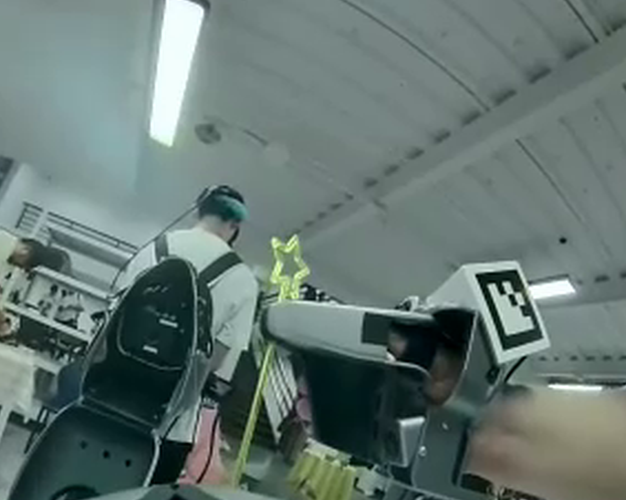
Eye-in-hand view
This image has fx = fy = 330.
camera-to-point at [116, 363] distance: 2.5 feet
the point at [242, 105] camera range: 7.9 feet
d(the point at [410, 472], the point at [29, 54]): 10.7 feet
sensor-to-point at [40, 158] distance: 10.7 feet
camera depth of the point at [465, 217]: 9.8 feet
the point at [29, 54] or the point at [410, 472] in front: the point at [410, 472]
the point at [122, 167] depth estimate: 10.8 feet
